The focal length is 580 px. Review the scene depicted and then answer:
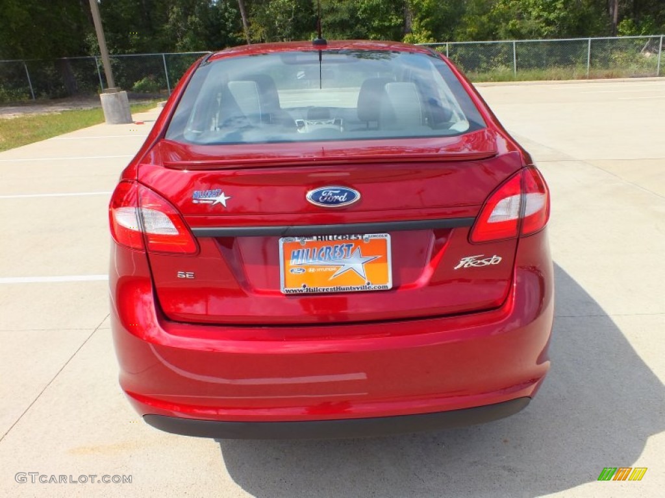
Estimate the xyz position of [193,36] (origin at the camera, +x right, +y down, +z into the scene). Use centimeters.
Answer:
(-984, -1502, 4066)

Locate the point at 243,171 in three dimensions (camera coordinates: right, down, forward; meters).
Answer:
(-0.29, -0.25, 1.87)

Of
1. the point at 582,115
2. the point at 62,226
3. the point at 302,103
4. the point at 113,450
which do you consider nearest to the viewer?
the point at 113,450

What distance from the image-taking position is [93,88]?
96.7 ft

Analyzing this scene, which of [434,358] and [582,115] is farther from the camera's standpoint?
[582,115]

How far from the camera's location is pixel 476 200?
1905 mm

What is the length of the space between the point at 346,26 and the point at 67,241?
37930mm

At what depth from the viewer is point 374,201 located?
1.85 metres

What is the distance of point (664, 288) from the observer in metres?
3.91

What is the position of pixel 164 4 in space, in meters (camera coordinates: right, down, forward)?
(-11.16, -16.29, 38.25)

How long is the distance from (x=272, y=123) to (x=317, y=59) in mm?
663

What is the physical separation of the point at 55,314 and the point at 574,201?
4959mm

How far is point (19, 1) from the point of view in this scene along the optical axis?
89.2ft

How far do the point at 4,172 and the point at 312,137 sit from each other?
8.24 metres

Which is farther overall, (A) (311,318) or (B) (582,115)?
(B) (582,115)

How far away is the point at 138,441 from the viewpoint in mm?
2559

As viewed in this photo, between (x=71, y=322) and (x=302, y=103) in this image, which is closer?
(x=302, y=103)

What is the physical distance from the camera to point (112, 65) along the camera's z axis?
94.2 ft

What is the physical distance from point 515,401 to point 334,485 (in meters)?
0.79

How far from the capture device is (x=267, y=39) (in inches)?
1630

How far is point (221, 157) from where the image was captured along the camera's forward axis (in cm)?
195

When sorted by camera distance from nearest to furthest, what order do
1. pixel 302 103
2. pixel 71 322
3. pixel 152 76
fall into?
pixel 302 103 → pixel 71 322 → pixel 152 76

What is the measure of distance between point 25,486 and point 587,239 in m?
4.37
